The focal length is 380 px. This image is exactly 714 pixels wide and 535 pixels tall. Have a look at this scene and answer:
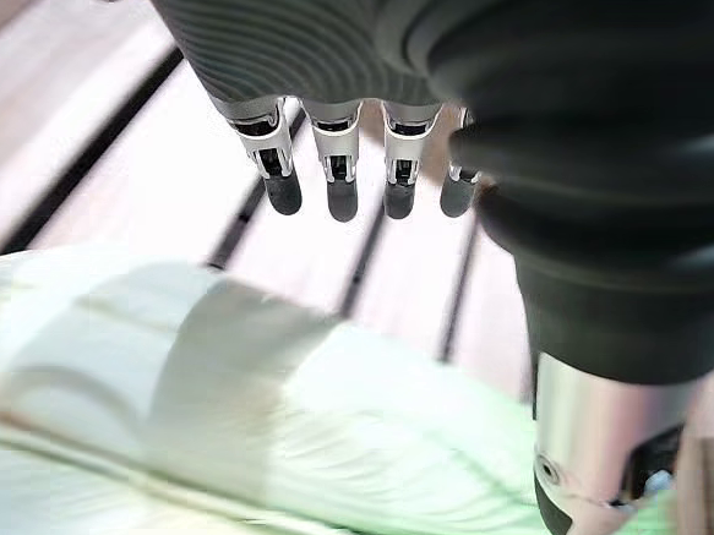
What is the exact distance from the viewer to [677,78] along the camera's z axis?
0.134 feet

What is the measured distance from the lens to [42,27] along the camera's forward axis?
20.5 centimetres

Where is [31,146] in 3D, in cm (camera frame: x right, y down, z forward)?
(-14.9, -5.5, 18.7)

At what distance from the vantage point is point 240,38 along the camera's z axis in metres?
0.074

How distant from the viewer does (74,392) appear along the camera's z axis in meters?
0.164

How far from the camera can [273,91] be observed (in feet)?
0.301

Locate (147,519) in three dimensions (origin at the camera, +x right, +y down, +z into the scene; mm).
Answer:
(-89, 107, 160)

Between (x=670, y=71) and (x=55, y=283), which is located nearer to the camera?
(x=670, y=71)

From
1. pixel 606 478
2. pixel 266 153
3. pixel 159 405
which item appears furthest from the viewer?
pixel 159 405

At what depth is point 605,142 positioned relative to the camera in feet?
0.148

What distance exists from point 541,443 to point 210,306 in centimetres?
17.2

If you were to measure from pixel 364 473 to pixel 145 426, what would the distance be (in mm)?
116

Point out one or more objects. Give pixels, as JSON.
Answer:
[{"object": "cabbage leaf", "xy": [341, 435]}]

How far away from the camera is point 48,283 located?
0.173m

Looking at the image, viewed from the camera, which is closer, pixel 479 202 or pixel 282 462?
pixel 479 202

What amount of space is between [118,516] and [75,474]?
2.4 centimetres

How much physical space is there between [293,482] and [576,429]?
0.551 feet

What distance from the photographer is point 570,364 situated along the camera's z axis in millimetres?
62
